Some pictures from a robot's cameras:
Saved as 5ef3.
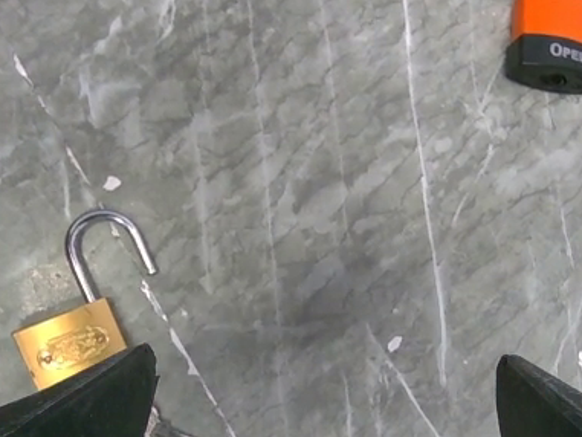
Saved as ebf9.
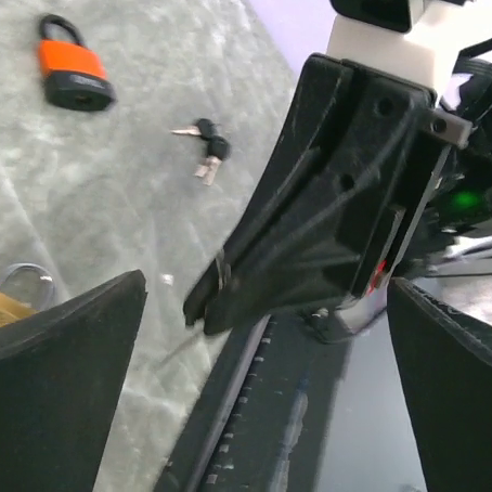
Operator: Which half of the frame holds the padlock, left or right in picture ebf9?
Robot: left
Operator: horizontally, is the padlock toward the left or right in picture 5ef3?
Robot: right
